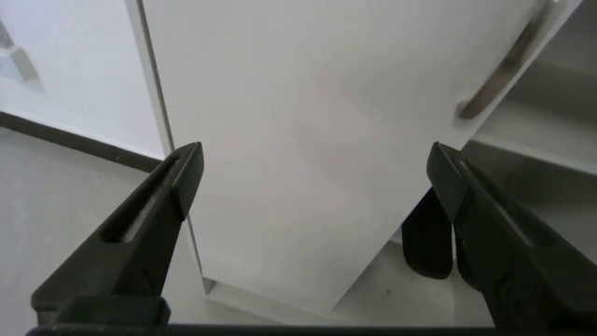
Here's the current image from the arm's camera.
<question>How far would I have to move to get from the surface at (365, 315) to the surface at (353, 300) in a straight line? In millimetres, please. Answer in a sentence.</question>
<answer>The 3D distance between the surface at (365, 315) and the surface at (353, 300) comes to 32 millimetres.</answer>
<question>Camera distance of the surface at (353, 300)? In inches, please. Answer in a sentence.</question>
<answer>The surface at (353, 300) sits 20.9 inches from the camera.</answer>
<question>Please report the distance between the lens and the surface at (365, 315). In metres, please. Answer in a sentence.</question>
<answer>The distance between the lens and the surface at (365, 315) is 0.510 metres.</answer>
